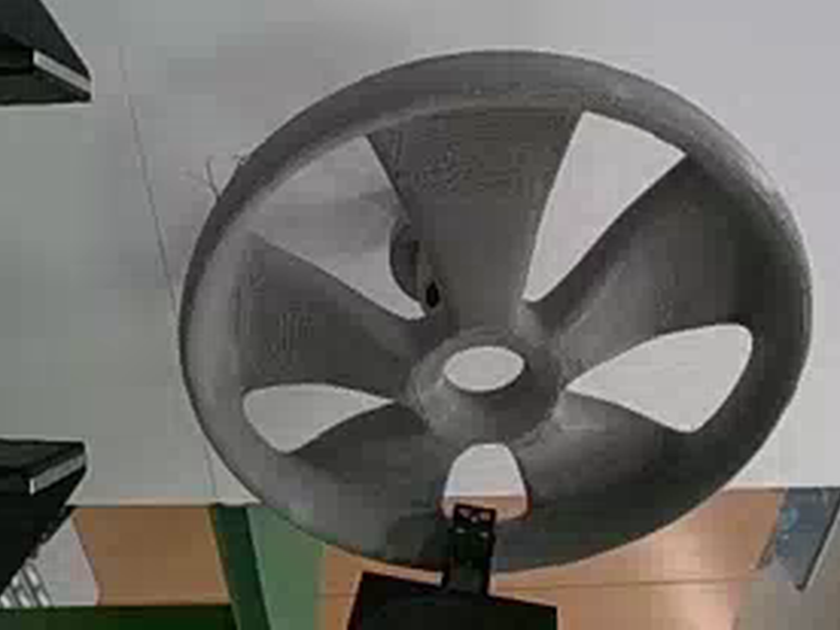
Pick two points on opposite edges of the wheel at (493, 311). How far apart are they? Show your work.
Physical size ~ 27.6 cm
Edges: (184, 311), (808, 311)
Size in pixels = 808 - 184 = 624 px
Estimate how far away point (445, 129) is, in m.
0.267
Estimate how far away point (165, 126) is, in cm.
42.4
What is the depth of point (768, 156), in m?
0.433
